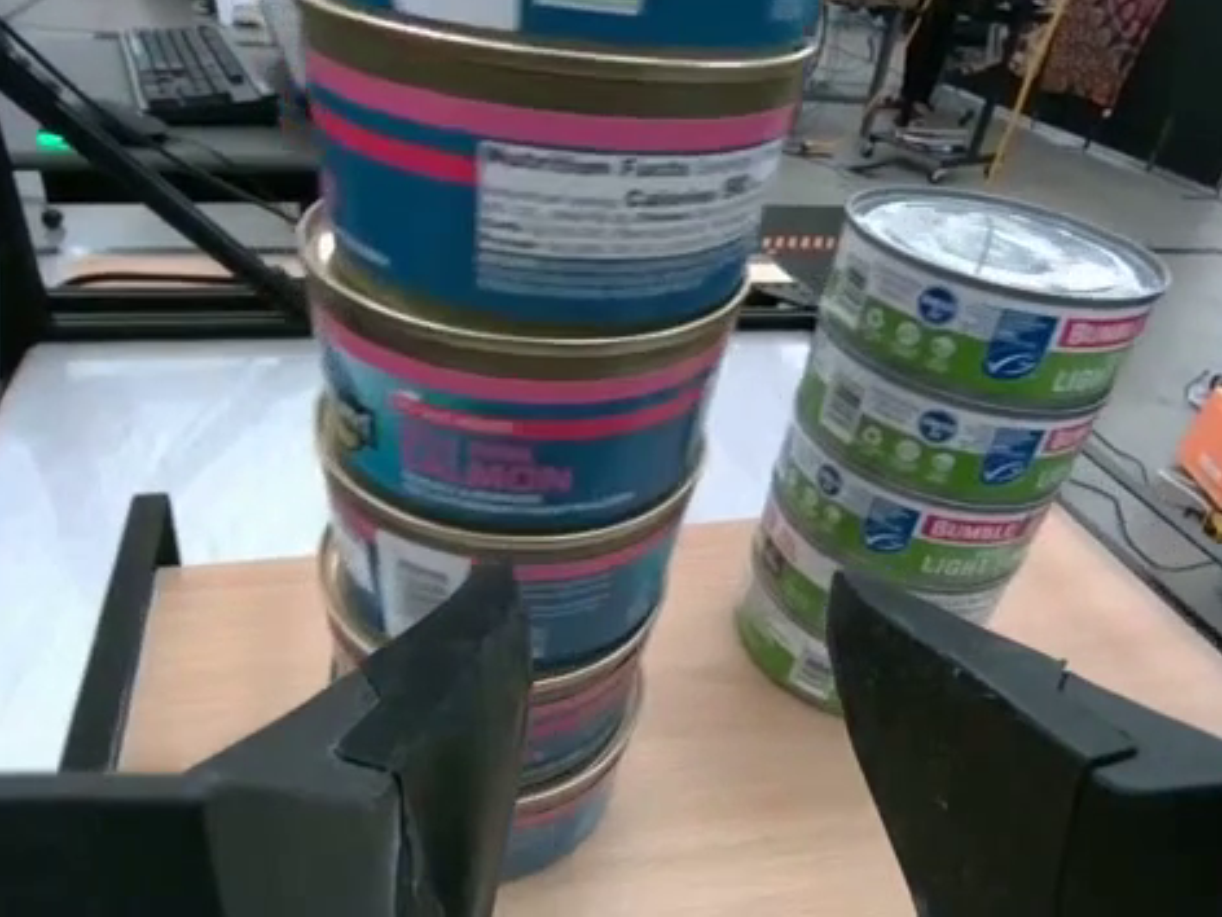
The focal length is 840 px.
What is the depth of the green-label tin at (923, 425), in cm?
22.9
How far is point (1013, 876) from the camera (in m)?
0.064
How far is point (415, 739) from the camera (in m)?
0.064
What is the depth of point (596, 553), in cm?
15.9
